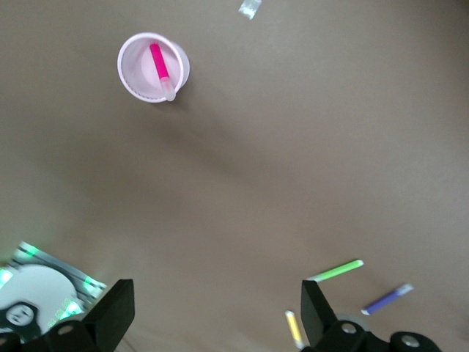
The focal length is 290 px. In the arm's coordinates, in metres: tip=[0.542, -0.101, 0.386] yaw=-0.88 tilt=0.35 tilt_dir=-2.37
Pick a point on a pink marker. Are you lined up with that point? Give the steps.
Pink marker: at (168, 89)
Spot straight below the gripper: (223, 122)
Error right in the picture ~ -0.071 m
Error up in the picture ~ 0.074 m
Picture right, in the arm's axes = (cos(yaw), sin(yaw)) = (cos(-0.88), sin(-0.88)) = (0.637, -0.771)
Picture up, in the arm's axes = (-sin(yaw), cos(yaw)) = (0.771, 0.637)
Move = error right * picture right + error up * picture up = -0.071 * (0.637, -0.771) + 0.074 * (0.771, 0.637) = (0.012, 0.102) m
New position = tip + move = (0.542, -0.101) + (0.012, 0.102) = (0.554, 0.001) m
Distance to move = sqrt(0.012**2 + 0.102**2) = 0.103 m
Lined up (within 0.02 m)? 0.103 >= 0.02, so no
